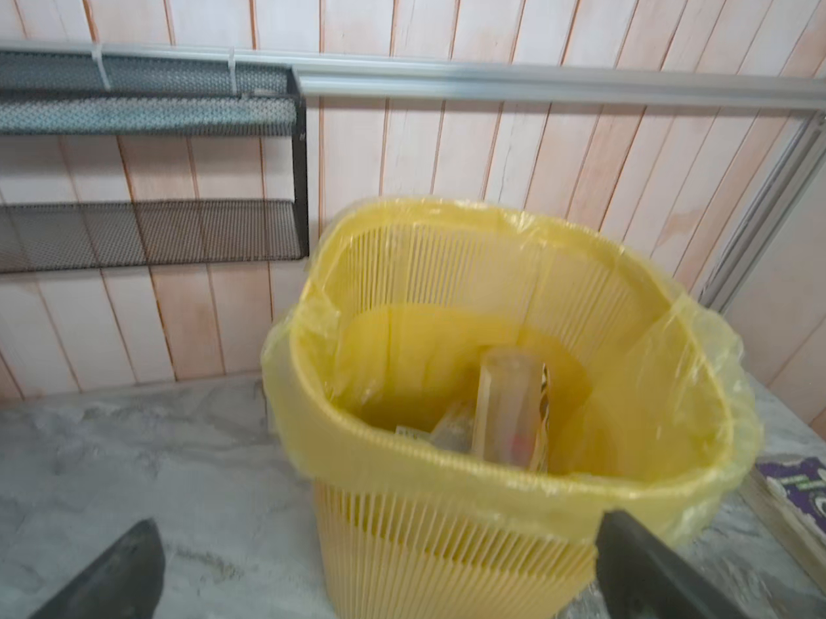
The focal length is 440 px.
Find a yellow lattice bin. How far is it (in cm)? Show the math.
Position in the image: (456, 540)
Opposite edges: (300, 470), (736, 337)
Apparent size = √((736 - 300)² + (470 - 337)²) = 456 px
True size ≈ 26.1 cm
Distance = focal length · true size / apparent size = 440 · 26.1 / 456 = 25.2 cm
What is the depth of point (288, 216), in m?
0.44
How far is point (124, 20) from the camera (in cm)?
39.7
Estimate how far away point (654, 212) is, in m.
0.68
